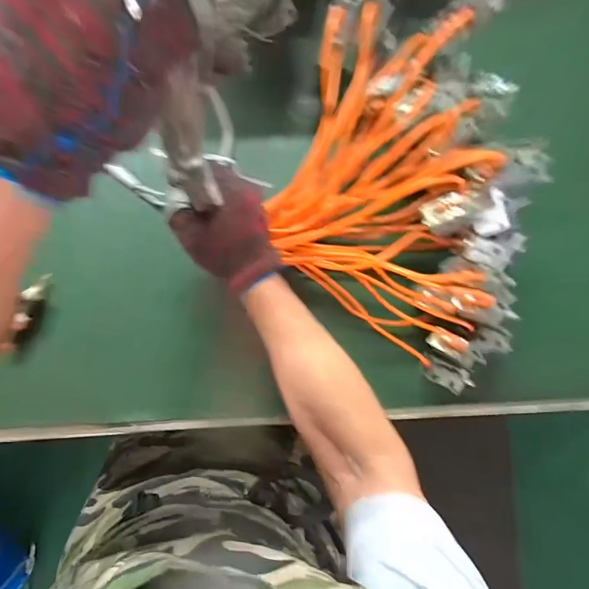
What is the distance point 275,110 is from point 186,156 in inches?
11.79

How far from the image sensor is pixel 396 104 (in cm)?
41.4

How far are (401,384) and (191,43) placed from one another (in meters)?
0.518

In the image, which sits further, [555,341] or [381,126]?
[555,341]

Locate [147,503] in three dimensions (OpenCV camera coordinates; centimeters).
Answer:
(-16.4, 23.4, 40.5)

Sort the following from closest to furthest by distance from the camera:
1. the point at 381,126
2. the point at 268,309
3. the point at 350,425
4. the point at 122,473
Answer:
the point at 350,425 → the point at 268,309 → the point at 381,126 → the point at 122,473

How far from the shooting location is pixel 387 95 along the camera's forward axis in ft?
1.375

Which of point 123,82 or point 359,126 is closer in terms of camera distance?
point 123,82

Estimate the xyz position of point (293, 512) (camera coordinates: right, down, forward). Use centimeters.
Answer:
(-0.2, 27.4, 46.4)

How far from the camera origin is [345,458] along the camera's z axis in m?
0.330

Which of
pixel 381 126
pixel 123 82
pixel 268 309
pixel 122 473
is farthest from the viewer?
pixel 122 473

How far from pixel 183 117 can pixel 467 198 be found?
0.933 feet

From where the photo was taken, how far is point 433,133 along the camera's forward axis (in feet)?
1.339

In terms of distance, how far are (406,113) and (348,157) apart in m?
0.068

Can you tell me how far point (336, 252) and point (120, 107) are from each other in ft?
0.976

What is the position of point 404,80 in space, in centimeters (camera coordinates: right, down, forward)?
(10.8, -21.0, 41.1)

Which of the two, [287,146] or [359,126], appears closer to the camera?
[359,126]

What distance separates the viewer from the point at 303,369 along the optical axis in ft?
1.186

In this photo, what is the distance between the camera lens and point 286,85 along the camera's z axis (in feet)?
1.708

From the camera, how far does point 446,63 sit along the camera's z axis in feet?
1.430

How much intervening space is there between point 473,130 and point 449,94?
0.058m

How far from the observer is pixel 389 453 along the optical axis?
32.4cm

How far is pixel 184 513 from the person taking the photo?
35.9cm
